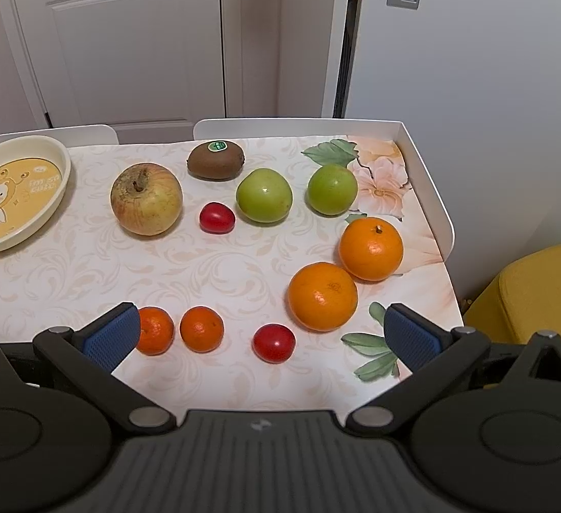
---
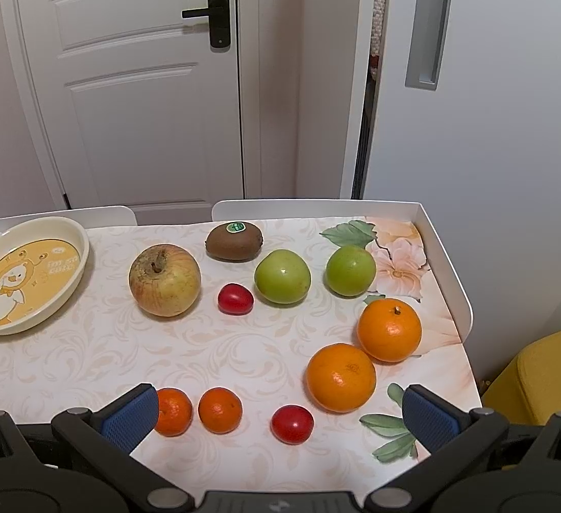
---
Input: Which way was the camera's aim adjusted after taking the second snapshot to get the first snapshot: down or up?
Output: Down
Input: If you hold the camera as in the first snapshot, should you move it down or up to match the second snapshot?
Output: Up
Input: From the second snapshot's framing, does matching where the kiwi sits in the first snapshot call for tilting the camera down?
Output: Yes
